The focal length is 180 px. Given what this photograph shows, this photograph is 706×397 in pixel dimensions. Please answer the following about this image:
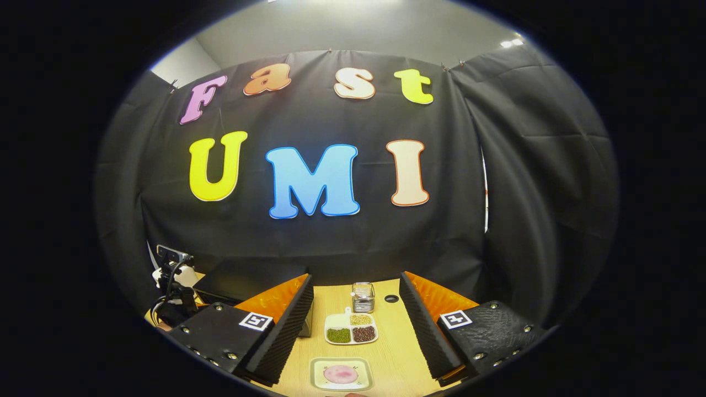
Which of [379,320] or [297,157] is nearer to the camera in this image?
[379,320]

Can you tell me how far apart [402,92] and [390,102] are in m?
0.110

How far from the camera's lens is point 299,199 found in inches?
25.01

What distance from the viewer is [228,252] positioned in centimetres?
60.4

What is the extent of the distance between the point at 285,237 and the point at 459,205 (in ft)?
2.469

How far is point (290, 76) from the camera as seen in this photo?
582 millimetres

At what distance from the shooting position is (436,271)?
71.6cm

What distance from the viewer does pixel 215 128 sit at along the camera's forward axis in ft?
1.770

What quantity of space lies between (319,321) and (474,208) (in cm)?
82.4

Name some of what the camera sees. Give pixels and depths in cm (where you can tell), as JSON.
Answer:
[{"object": "plate", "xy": [315, 380]}, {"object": "divided dish", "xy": [351, 331], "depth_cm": 38.7}, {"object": "wire holder", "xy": [363, 296]}]

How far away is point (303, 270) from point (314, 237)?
165 mm

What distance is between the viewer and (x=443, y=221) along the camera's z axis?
2.332 ft

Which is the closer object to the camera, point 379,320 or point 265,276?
point 379,320

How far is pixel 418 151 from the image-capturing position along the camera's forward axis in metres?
0.678

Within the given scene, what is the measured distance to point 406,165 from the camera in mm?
677

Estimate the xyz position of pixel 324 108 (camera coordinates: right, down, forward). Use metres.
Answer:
(-0.121, -0.429, 0.617)

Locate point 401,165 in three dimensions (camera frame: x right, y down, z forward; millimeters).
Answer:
(189, -168, 674)
